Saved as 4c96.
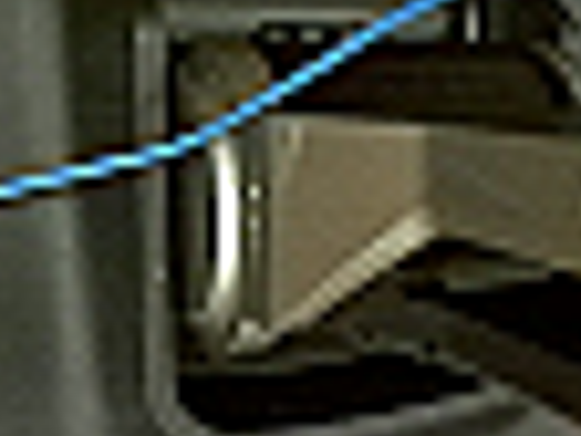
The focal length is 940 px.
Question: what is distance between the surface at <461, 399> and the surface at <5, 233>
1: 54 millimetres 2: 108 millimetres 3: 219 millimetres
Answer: 3

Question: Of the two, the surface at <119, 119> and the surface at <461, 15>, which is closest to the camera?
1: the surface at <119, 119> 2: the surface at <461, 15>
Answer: 1

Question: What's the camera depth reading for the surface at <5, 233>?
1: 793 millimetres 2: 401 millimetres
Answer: 2

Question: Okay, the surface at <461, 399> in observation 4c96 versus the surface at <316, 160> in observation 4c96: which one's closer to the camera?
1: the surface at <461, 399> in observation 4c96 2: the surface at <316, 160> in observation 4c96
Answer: 2

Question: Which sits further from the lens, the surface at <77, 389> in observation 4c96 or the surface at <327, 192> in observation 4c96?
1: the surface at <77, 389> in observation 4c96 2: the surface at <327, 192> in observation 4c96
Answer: 1

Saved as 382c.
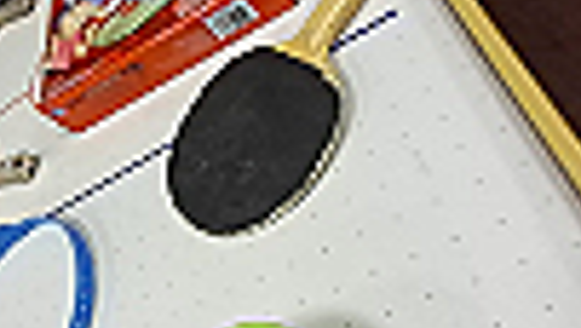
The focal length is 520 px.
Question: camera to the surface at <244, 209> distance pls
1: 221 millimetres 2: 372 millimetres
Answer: 2

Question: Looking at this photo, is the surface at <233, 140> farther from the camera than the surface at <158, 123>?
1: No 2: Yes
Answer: 1

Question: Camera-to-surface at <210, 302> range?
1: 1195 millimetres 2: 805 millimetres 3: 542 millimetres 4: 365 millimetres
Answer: 4

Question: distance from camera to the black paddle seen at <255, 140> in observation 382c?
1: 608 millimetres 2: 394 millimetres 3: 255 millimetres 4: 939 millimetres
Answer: 2

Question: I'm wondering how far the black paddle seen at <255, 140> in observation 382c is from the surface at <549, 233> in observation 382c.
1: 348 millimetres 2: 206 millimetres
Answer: 2

